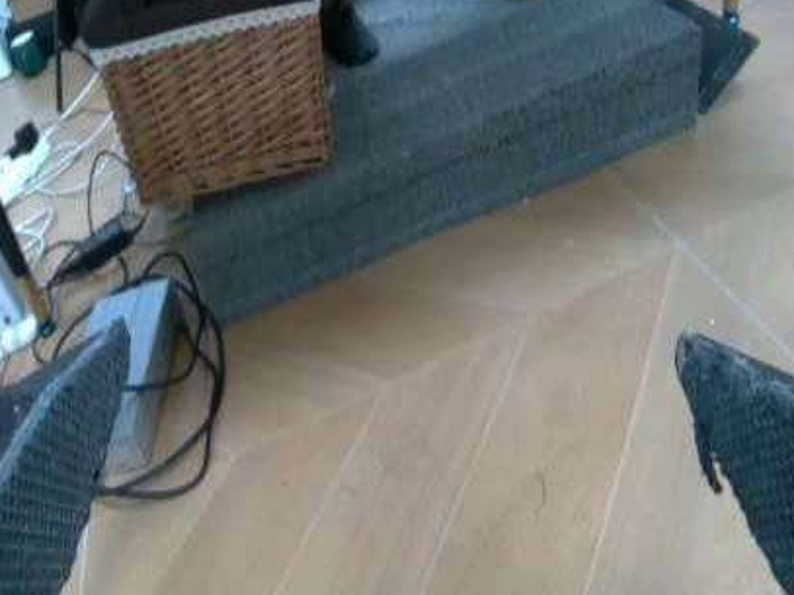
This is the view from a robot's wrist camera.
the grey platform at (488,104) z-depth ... 91.4 cm.
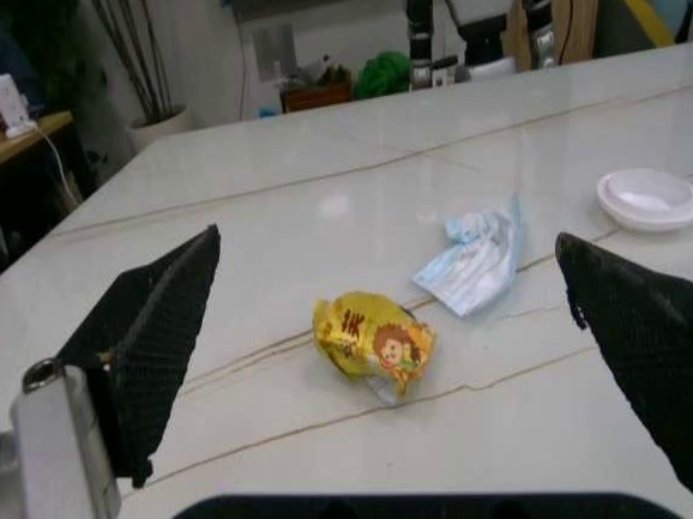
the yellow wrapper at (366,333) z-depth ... 32.6 cm.
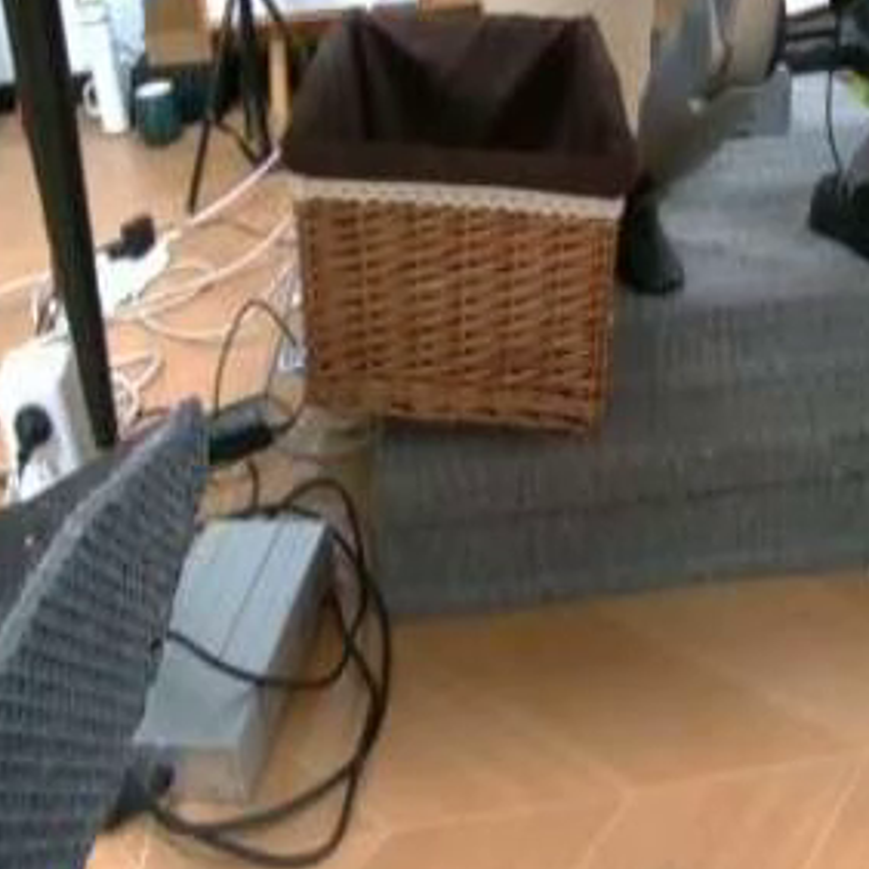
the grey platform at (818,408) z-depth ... 99.0 cm.
